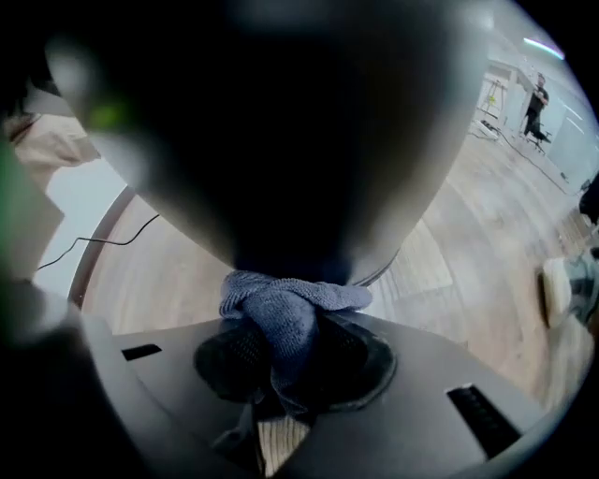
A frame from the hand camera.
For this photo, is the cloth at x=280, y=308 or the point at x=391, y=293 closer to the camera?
The cloth at x=280, y=308
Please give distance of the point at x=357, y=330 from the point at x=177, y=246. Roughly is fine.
11in
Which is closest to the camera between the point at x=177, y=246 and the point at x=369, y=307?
The point at x=369, y=307
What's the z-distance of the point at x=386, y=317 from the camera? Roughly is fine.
4in
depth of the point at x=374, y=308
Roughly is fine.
4in
